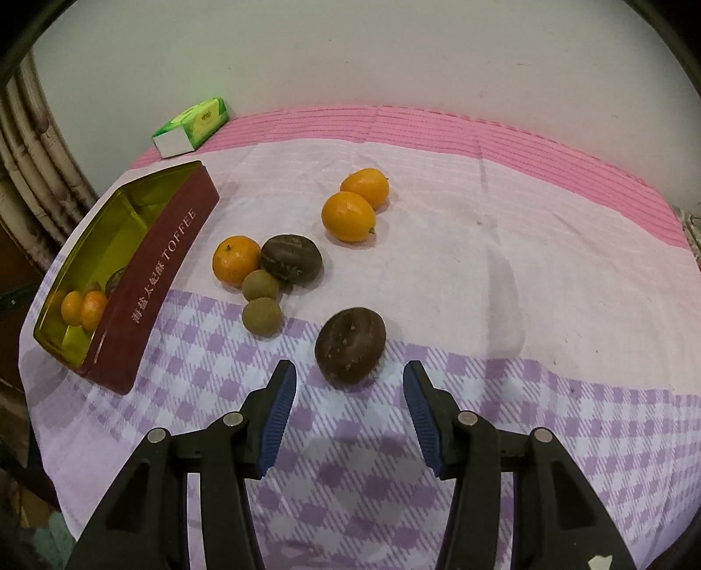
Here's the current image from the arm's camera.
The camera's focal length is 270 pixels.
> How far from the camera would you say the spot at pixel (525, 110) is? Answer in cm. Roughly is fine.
28 cm.
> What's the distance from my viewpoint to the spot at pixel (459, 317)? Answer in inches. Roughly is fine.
I'd estimate 6 in.
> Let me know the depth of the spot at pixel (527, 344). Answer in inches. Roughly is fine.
Roughly 6 in from the viewpoint.
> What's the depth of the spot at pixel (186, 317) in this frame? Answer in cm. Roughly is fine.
Maybe 18 cm.
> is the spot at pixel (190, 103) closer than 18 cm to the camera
Nope.
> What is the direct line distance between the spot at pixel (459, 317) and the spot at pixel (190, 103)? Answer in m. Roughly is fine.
Looks like 0.64 m.
